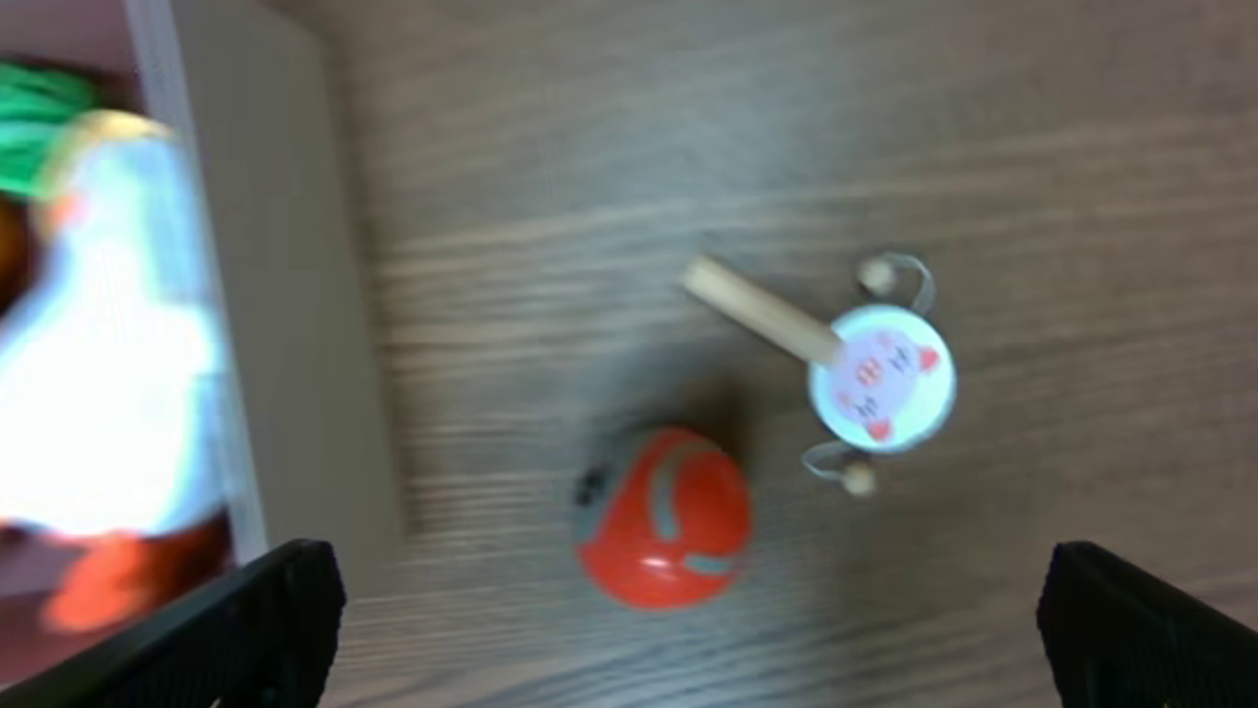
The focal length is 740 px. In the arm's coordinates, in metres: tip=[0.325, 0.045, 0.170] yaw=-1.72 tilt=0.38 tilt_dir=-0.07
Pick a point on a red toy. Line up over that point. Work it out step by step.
Red toy: pixel (667, 505)
Where the gripper would land: (696, 383)
Offset right in the picture ≈ -0.007 m
Offset up in the picture ≈ -0.027 m
Picture right, in the arm's axes = (cos(yaw), sin(yaw)) = (cos(-1.72), sin(-1.72)) = (-0.149, -0.989)
Picture up, in the arm's axes = (-sin(yaw), cos(yaw)) = (0.989, -0.149)
Move = offset right × picture right + offset up × picture up = -0.007 × (-0.149, -0.989) + (-0.027) × (0.989, -0.149) = (-0.026, 0.011) m
Target = tip + move = (0.325, 0.045) + (-0.026, 0.011) = (0.299, 0.056) m
Distance to move = √((-0.026)² + 0.011²) = 0.028 m
Lined up already (within 0.02 m)? 0.028 ≥ 0.02, so no
